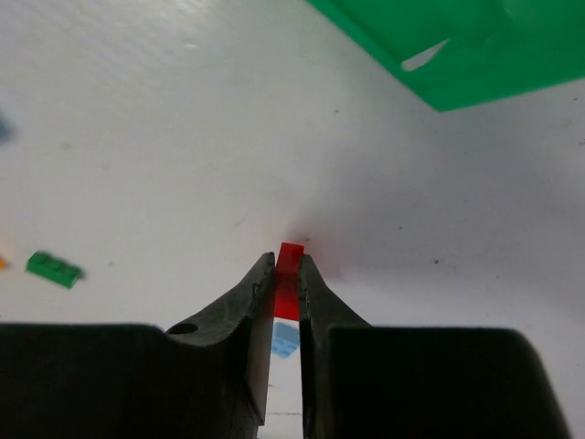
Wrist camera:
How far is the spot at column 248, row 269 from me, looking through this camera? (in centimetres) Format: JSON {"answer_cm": 17.9}
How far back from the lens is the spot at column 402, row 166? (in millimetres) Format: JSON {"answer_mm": 134}
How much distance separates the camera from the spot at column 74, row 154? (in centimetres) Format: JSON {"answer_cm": 14.7}
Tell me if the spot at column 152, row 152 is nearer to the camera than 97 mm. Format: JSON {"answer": false}
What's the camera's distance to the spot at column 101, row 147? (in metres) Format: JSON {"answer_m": 0.143}
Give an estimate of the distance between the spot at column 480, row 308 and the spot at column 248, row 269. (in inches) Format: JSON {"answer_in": 4.6}
